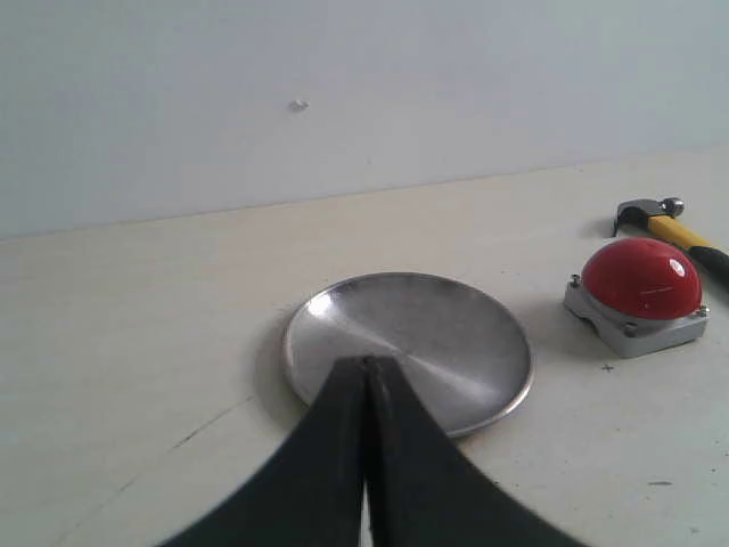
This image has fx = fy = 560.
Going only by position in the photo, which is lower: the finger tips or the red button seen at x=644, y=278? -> The finger tips
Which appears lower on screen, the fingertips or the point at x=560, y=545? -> The point at x=560, y=545
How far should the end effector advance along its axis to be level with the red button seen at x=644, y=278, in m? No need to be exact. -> 0.29 m
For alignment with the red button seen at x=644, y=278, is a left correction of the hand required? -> No
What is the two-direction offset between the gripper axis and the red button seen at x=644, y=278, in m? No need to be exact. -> 0.21 m right; 0.10 m down
